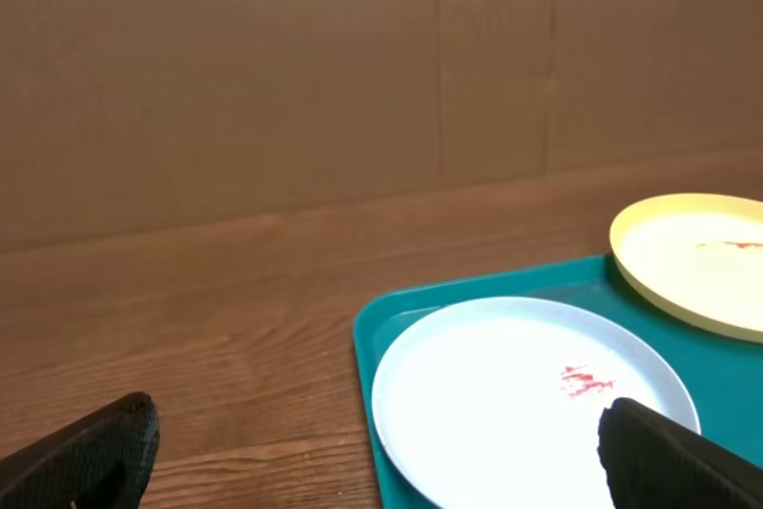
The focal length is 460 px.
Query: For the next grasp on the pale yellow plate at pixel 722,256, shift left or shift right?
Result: right
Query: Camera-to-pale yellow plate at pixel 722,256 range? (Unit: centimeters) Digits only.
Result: 39.4
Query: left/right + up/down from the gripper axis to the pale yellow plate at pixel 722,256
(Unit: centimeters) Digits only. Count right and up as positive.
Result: (29.6, -10.2)
